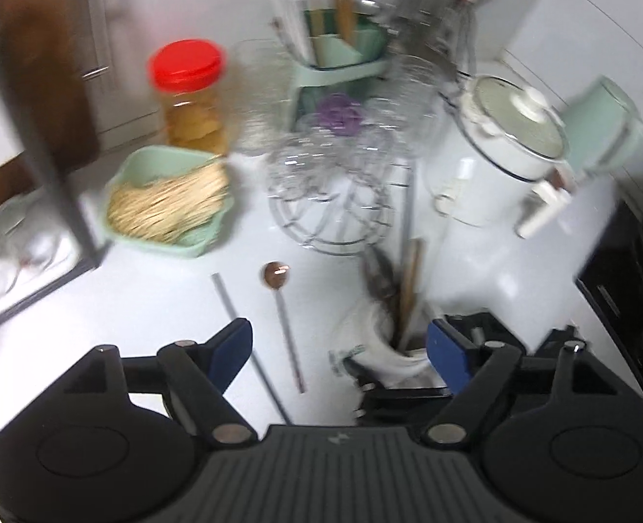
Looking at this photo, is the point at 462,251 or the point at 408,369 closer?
the point at 408,369

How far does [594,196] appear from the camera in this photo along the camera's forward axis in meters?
0.701

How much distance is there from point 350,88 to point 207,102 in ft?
0.683

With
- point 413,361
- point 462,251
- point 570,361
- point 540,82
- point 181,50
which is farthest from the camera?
point 540,82

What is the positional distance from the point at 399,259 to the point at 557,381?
42.0 cm

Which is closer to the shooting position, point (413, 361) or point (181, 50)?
point (413, 361)

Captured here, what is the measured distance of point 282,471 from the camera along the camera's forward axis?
0.052 metres

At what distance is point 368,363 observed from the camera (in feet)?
1.025

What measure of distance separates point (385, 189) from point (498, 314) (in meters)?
0.252

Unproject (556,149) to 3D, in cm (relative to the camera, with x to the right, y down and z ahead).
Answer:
(31.8, -14.8, 40.4)

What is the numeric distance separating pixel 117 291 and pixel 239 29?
0.377m

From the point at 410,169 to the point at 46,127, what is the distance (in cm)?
52.6

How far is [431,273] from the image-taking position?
48.8 cm

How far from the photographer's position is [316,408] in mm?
375

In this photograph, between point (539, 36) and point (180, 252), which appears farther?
point (539, 36)

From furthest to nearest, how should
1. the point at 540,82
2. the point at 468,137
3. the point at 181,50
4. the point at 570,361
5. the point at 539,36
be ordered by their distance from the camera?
the point at 540,82, the point at 539,36, the point at 468,137, the point at 181,50, the point at 570,361

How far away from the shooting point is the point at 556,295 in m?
0.523

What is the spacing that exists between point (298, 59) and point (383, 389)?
0.397m

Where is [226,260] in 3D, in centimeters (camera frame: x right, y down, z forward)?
(-11.6, -0.1, 43.5)

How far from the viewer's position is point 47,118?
286mm

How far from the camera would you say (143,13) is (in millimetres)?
318

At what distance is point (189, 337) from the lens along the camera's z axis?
38.3cm

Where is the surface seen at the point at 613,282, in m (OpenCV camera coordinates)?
(0.584, 0.053, 0.561)
